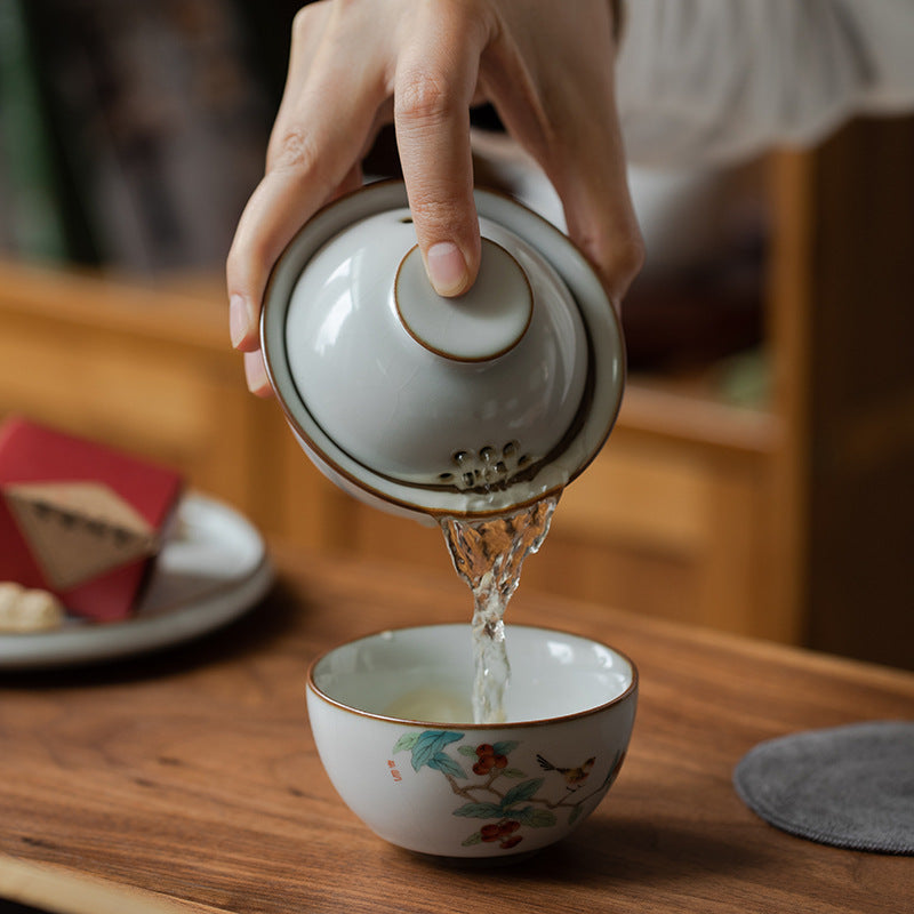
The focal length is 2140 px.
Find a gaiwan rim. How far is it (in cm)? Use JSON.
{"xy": [538, 241], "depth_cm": 53.0}
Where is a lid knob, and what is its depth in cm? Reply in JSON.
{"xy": [467, 311], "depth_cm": 49.1}
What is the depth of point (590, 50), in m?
0.588
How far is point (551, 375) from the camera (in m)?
0.498
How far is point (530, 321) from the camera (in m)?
0.495
